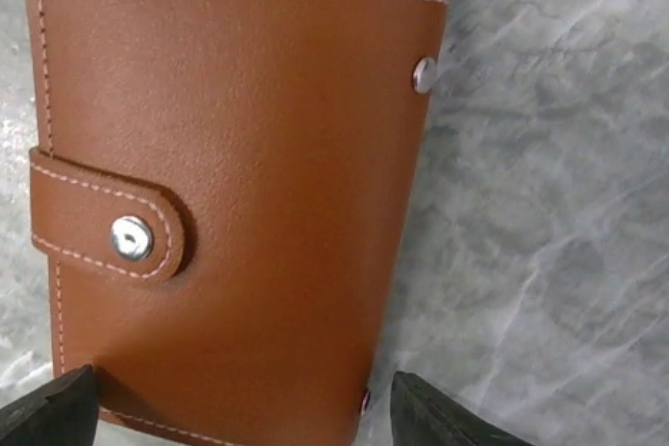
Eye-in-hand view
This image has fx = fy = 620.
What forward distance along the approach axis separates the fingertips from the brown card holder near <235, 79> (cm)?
2.3
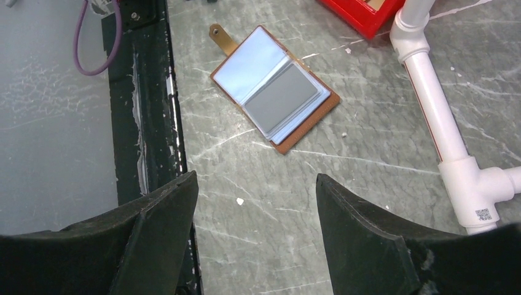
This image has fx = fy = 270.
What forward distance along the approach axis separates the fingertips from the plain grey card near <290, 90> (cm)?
19.8
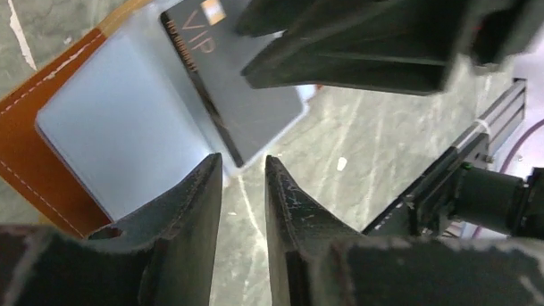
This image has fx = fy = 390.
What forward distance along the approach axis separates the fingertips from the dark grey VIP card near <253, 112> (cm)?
4.6
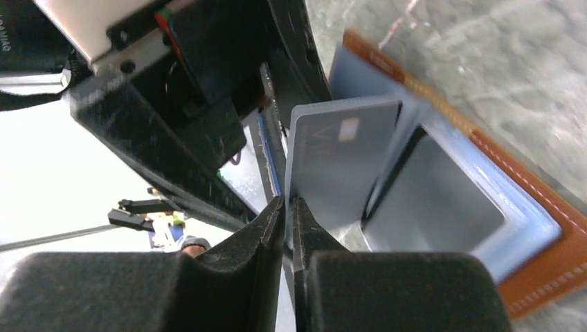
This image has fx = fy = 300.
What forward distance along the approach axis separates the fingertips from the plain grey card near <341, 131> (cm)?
1.4
